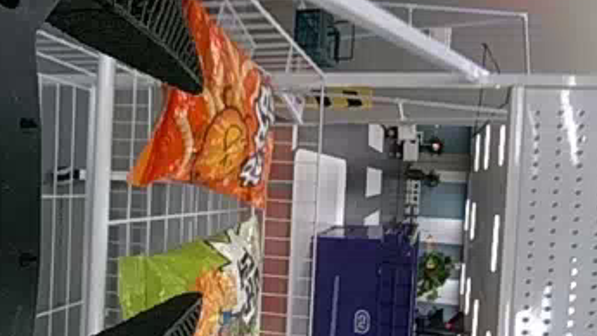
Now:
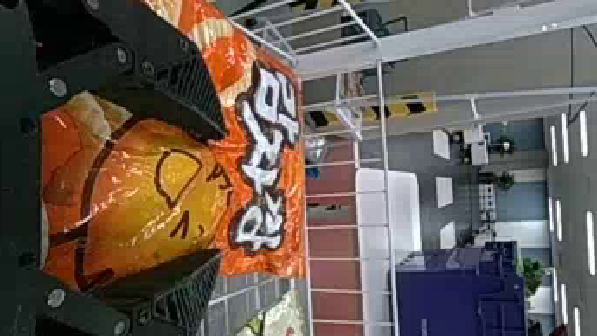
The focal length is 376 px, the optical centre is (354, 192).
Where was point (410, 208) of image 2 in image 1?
[337, 190]
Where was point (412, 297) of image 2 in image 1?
[329, 256]
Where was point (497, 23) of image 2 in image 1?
[388, 79]
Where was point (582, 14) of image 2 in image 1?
[429, 84]
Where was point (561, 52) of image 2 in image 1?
hidden
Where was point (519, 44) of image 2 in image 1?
hidden
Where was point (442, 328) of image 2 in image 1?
[350, 283]
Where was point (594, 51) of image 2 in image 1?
hidden
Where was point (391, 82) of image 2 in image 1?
hidden
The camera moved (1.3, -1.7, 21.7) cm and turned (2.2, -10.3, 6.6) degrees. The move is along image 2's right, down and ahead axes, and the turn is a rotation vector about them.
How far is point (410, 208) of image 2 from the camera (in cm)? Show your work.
In image 1: (337, 190)
Lens distortion: small
Without the rotation = (337, 190) rotated by (-2.2, 10.3, -6.6) degrees = (406, 203)
Parallax in y = 203 − 208 = -5 px, too small to triangulate
Depth ≈ 123.8 cm
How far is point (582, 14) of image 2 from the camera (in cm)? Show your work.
In image 1: (429, 84)
Lens distortion: small
Without the rotation = (429, 84) rotated by (-2.2, 10.3, -6.6) degrees = (488, 82)
Parallax in x = 488 − 582 = -94 px
Pixels from centre = 488 − 354 = 134 px
Depth = (focal length × move right − pixels from centre × move ahead) / parallax = (376 × 1.3 − 134 × 21.7) / (-94) = (488.8 − 2907.8) / (-94) = -2419 / (-94) = 25.7 cm
